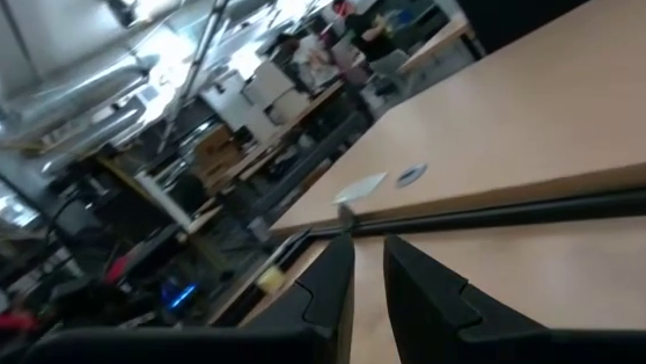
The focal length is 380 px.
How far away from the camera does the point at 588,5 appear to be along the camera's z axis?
0.804m

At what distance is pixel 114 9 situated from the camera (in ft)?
11.824

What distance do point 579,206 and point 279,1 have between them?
5.374 meters

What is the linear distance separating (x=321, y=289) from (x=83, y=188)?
139.7 cm

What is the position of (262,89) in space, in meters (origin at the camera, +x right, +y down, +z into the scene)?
(-0.397, -0.603, 2.487)

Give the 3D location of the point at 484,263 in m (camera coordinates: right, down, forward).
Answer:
(0.160, 0.081, 0.367)

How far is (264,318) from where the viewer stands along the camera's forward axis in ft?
0.205

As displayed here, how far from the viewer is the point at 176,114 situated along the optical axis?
196.45 inches

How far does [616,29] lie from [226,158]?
2035 mm

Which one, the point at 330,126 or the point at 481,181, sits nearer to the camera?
the point at 481,181

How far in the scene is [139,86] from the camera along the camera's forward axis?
15.428 feet

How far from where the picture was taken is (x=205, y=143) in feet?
7.570

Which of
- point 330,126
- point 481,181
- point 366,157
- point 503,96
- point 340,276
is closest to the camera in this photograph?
point 340,276

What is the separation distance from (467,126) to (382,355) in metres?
0.479

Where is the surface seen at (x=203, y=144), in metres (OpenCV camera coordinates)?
(-0.723, -0.227, 2.303)

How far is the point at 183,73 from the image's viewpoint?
486.6 cm

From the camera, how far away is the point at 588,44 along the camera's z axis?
627mm

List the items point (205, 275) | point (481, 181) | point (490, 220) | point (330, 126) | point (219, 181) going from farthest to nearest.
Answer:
point (330, 126), point (219, 181), point (205, 275), point (481, 181), point (490, 220)

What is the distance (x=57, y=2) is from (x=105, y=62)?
2.963 ft

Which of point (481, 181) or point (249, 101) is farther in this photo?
point (249, 101)

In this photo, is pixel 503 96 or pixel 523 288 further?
pixel 503 96

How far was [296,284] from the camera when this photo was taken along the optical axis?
0.075 m

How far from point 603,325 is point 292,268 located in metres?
0.564
